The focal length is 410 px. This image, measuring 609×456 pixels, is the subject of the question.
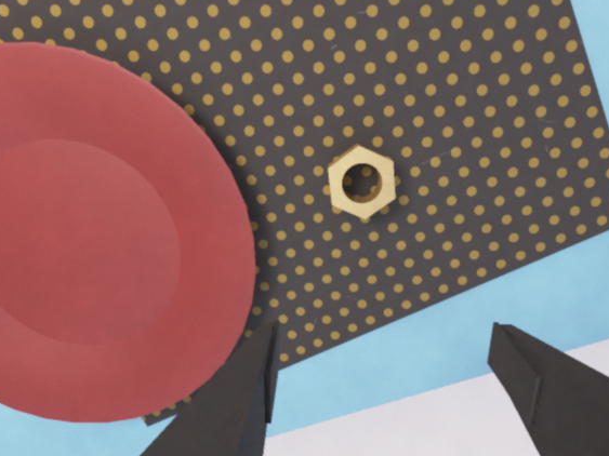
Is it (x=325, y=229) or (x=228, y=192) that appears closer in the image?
(x=228, y=192)

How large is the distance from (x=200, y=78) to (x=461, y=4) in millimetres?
160

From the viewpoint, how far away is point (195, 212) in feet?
0.87

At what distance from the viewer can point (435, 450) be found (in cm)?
105.9

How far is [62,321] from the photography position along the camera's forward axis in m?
0.30

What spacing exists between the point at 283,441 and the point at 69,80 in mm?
1061

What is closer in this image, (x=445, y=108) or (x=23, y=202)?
(x=445, y=108)

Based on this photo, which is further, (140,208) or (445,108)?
(140,208)

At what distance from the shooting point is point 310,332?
294 mm

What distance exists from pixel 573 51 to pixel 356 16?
0.13 metres

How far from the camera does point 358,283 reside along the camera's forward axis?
0.28 m

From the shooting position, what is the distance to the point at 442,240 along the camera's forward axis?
0.27 meters

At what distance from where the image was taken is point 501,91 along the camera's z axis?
0.24 m

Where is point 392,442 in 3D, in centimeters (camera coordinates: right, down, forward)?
(23.2, 56.5, 106.0)

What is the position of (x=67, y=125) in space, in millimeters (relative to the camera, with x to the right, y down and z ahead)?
(-146, -63, 259)

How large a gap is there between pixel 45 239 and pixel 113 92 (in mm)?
114

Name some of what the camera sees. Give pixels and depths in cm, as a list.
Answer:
- plate (98, 240): 28.0 cm
- nut (367, 201): 24.9 cm

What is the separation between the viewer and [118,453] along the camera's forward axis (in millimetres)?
334
